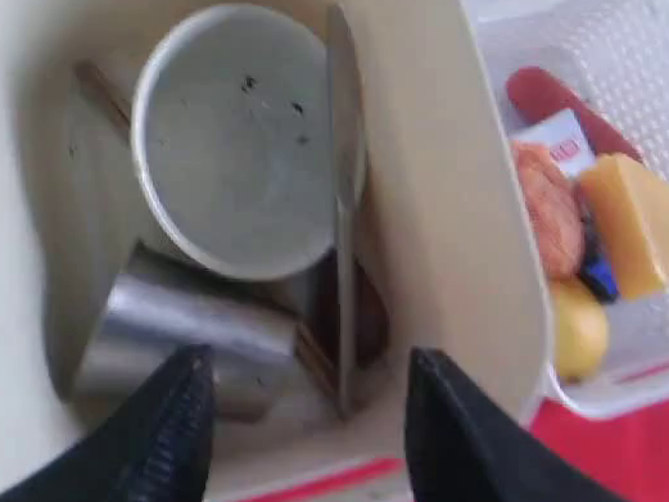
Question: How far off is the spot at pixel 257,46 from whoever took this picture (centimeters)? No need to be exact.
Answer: Approximately 32 cm.

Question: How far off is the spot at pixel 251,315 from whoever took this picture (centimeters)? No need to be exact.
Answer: Approximately 27 cm.

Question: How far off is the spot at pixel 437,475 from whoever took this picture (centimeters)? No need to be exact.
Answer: Approximately 11 cm.

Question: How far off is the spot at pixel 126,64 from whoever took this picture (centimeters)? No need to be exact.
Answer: Approximately 34 cm.

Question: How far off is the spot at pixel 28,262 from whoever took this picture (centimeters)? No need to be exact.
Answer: Approximately 25 cm.

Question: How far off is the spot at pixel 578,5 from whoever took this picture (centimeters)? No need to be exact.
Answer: Approximately 36 cm.

